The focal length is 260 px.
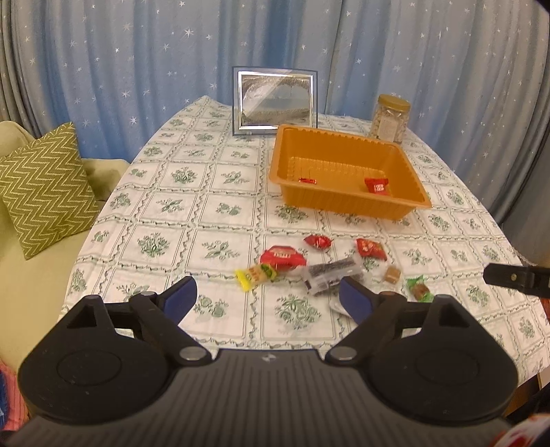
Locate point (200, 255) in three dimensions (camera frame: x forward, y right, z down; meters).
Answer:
(0.334, -0.091, 0.051)

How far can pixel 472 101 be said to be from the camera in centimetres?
71.0

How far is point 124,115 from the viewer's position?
0.819m

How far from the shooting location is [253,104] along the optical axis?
0.572 meters

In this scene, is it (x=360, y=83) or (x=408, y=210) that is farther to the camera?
(x=360, y=83)

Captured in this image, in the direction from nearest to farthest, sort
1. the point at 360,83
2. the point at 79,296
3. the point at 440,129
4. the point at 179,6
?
the point at 79,296
the point at 179,6
the point at 360,83
the point at 440,129

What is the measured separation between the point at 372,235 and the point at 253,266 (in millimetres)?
203

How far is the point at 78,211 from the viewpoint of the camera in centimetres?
72.0

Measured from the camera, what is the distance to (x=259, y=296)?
296 millimetres

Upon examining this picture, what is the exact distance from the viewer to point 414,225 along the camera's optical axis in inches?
16.27

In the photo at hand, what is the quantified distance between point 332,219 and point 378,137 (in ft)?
1.222

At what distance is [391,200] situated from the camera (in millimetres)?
360

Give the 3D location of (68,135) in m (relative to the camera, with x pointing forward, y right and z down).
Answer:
(0.665, -0.706, -0.289)

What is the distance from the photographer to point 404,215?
1.317 feet

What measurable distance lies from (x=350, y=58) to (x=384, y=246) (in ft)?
2.237

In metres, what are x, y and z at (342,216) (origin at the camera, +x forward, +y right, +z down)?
(0.417, 0.124, -0.003)

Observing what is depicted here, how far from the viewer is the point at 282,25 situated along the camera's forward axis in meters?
0.677

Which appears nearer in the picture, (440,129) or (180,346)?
(180,346)

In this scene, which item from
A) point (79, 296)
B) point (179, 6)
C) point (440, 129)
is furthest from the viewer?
point (440, 129)

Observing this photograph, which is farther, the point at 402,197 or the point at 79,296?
the point at 402,197

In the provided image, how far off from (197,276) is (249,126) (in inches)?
15.95

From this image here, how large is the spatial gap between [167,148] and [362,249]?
461 mm

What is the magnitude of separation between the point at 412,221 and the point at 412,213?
0.028 metres
